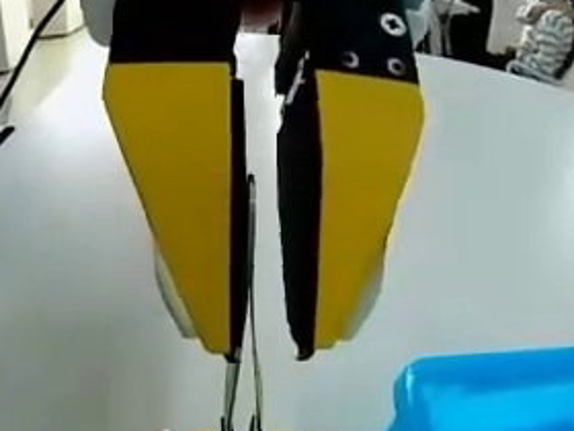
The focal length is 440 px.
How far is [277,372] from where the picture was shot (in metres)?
0.175

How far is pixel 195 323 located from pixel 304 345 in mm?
19

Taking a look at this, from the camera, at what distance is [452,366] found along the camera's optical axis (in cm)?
12.2

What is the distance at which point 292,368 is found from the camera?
177 millimetres

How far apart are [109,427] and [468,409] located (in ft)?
0.440

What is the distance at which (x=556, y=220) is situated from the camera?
0.305 metres

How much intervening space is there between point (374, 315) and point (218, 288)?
158 mm

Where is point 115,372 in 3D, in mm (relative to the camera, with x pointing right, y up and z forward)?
(-71, -65, 162)

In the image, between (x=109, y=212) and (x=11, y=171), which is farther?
(x=11, y=171)

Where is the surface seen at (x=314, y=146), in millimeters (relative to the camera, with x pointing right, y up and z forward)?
(5, 11, 70)

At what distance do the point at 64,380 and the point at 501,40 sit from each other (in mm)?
4651

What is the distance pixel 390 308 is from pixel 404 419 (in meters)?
0.103

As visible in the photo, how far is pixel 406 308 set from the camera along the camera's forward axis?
0.697 ft

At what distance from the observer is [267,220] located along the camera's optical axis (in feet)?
0.850

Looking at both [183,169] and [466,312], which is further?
[466,312]

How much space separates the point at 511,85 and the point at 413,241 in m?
0.528

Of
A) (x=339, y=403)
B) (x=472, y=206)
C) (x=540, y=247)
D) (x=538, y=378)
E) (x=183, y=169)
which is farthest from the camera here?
(x=472, y=206)

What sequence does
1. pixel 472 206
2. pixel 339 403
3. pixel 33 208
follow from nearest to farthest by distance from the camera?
pixel 339 403 → pixel 33 208 → pixel 472 206

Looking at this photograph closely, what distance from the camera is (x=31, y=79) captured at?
2.535 metres

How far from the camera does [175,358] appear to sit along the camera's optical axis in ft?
0.570

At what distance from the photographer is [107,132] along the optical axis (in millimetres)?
337

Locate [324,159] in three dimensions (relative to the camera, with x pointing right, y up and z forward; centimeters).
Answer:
(0.6, 0.9, 6.9)
